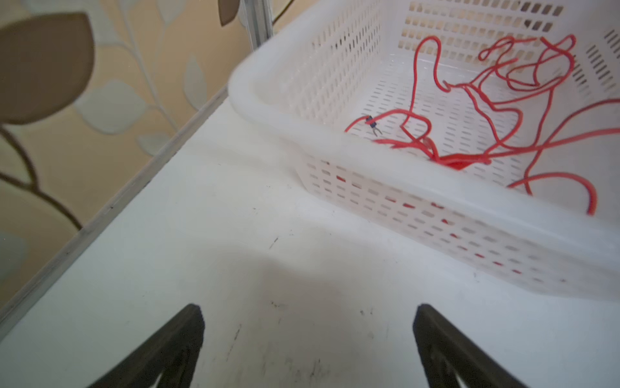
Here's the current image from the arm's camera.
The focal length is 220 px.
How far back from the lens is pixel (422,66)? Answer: Approximately 31.6 cm.
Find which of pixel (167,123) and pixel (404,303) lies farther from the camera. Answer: Pixel (167,123).
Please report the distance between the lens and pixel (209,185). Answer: Approximately 21.3 cm.
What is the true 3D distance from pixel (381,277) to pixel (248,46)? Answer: Approximately 45.6 cm.
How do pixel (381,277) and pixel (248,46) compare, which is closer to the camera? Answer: Pixel (381,277).
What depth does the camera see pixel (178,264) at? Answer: Approximately 17.1 cm.
